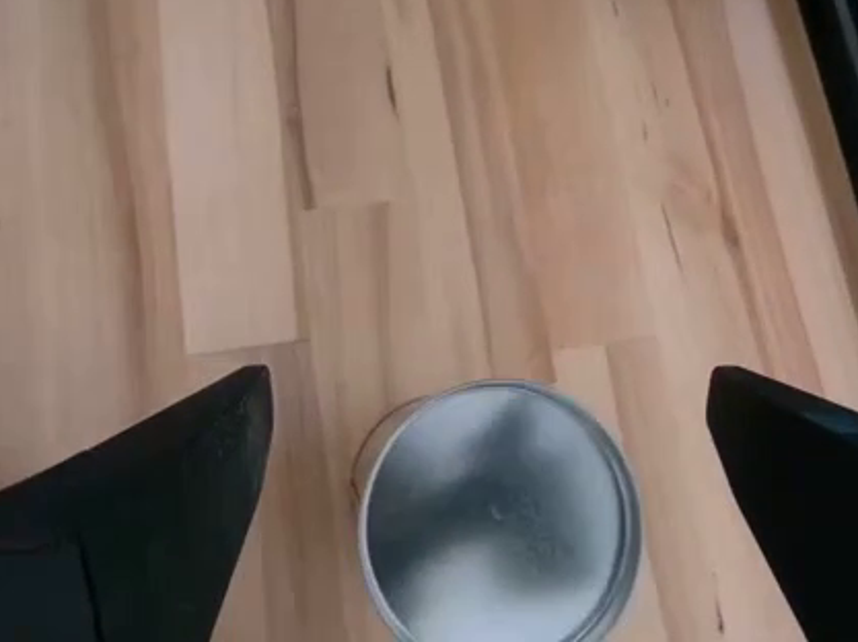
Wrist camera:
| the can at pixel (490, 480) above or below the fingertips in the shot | below |
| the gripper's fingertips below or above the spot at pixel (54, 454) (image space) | above |
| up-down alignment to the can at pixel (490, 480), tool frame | 1.8in down |
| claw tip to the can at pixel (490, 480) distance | 2.3in |
